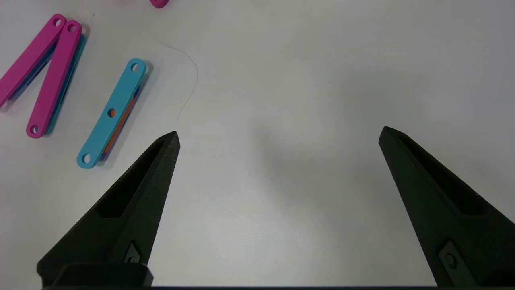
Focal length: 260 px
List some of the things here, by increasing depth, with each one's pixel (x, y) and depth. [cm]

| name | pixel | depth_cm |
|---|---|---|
| blue plastic strip | [132, 75] | 25.5 |
| pink plastic strip | [40, 117] | 26.5 |
| pink plastic strip | [27, 61] | 27.6 |
| blue plastic strip | [46, 58] | 28.2 |
| blue plastic strip | [79, 50] | 28.2 |

